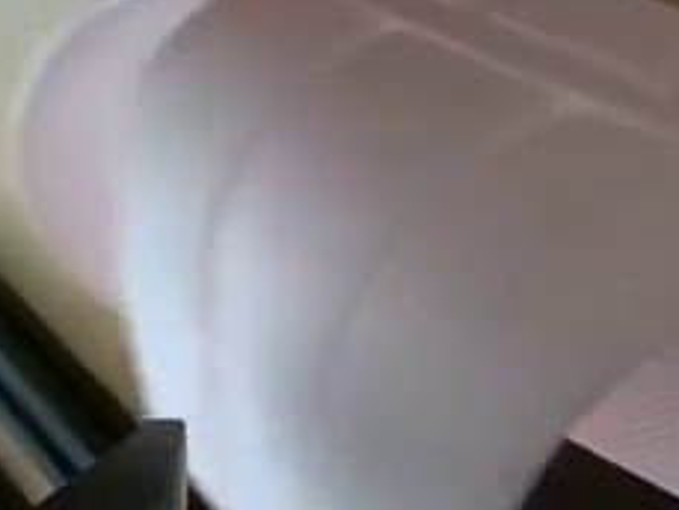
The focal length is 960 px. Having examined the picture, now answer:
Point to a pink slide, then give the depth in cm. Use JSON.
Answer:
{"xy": [452, 256], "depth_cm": 9.5}

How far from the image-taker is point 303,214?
0.346 ft

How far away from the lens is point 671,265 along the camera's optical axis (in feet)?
0.292

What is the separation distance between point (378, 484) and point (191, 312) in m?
0.034

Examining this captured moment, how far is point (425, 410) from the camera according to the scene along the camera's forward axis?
0.312 feet

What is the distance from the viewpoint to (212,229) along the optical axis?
4.52 inches

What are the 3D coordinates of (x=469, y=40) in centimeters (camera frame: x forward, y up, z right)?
(10.8, 2.3, 1.4)

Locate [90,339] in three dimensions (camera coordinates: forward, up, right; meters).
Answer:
(0.259, -0.023, -0.069)

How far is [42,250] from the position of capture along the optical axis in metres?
0.269

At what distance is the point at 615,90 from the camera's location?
0.100 m

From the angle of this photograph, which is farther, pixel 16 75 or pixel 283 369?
pixel 16 75

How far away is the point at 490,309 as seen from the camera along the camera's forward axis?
92 millimetres

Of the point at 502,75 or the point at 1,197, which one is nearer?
the point at 502,75

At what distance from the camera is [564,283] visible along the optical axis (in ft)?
0.296

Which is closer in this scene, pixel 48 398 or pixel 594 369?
pixel 594 369

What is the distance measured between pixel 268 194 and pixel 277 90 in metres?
0.013

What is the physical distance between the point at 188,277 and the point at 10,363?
15.4 cm
